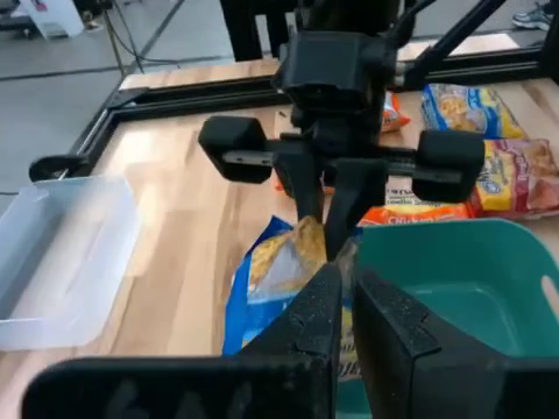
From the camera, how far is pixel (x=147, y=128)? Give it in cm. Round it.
Approx. 64 cm.
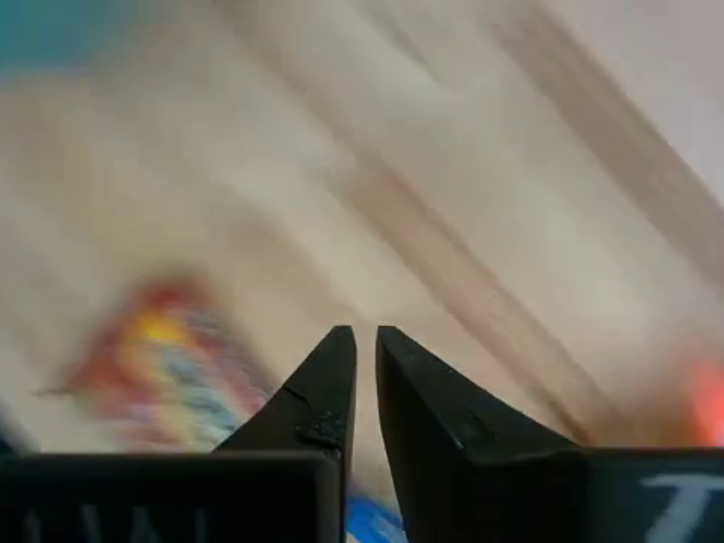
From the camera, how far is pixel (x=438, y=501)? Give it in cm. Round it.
Approx. 7 cm.
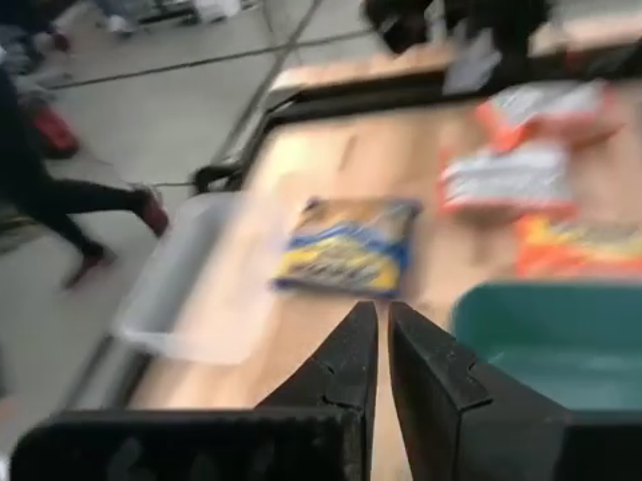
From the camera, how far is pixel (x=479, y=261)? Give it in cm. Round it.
Approx. 41 cm.
